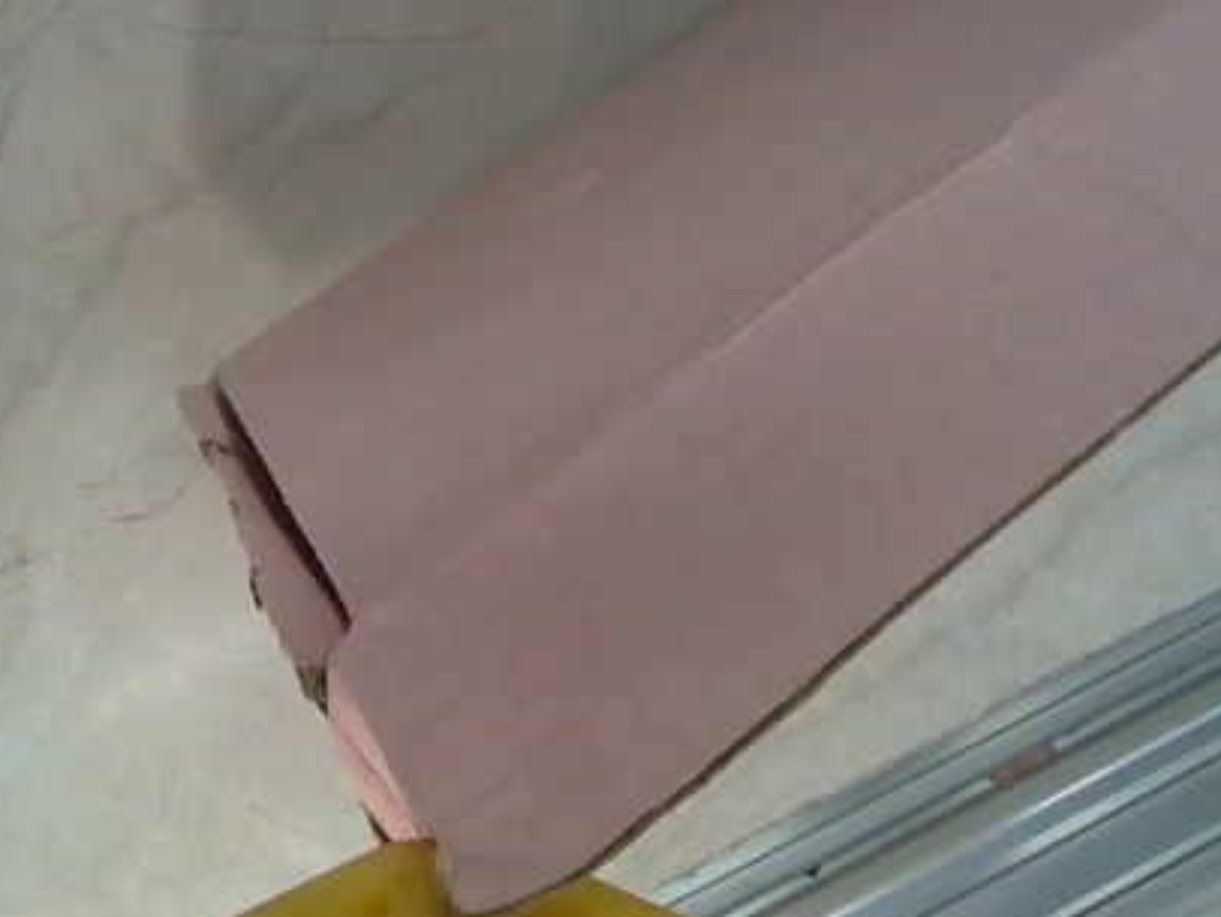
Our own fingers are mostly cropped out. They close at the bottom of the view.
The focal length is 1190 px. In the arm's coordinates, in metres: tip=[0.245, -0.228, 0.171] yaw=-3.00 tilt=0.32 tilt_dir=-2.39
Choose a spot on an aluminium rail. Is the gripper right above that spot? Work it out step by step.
Aluminium rail: at (1123, 762)
Spot straight below the gripper: (242, 439)
Error right in the picture ≈ 0.236 m
Error up in the picture ≈ -0.111 m
Picture right, in the arm's axes = (cos(yaw), sin(yaw)) = (cos(-3.00), sin(-3.00)) = (-0.990, -0.141)
Picture up, in the arm's axes = (-sin(yaw), cos(yaw)) = (0.141, -0.990)
Move = error right * picture right + error up * picture up = 0.236 * (-0.990, -0.141) + (-0.111) * (0.141, -0.990) = (-0.249, 0.077) m
Goal = tip + move = (0.245, -0.228) + (-0.249, 0.077) = (-0.004, -0.151) m
Length of the move = sqrt((-0.249)^2 + 0.077^2) = 0.261 m
Lined up (within 0.02 m)? 0.261 >= 0.02, so no
